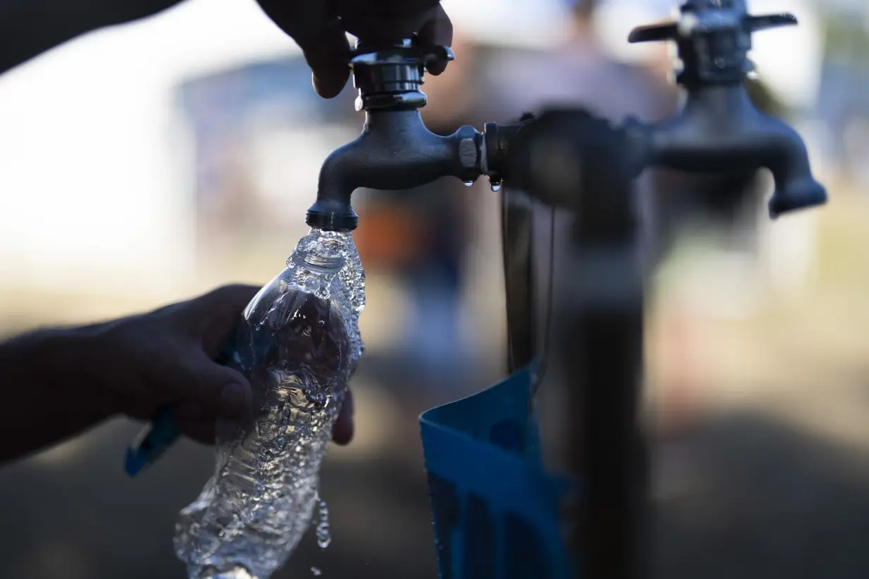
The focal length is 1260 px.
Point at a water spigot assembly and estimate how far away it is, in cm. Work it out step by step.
Location: (392, 135)
Edges: (343, 230), (437, 46)
Size in pixels = √((437 - 343)² + (230 - 46)²) = 207 px
Real size ≈ 11.2 cm
Depth = focal length · real size / size in pixels = 1260 · 11.2 / 207 = 68.2 cm
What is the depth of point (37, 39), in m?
0.86
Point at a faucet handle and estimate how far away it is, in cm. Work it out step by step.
Location: (393, 73)
Edges: (355, 87), (451, 50)
Size in pixels = √((451 - 355)² + (87 - 50)²) = 103 px
Real size ≈ 5.5 cm
Depth = focal length · real size / size in pixels = 1260 · 5.5 / 103 = 67.3 cm
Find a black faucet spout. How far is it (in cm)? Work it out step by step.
Location: (729, 144)
Edges: (630, 120), (823, 188)
Size in pixels = √((823 - 630)² + (188 - 120)²) = 205 px
Real size ≈ 10.4 cm
Depth = focal length · real size / size in pixels = 1260 · 10.4 / 205 = 63.9 cm
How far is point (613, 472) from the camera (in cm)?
56.4
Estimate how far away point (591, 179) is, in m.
0.57
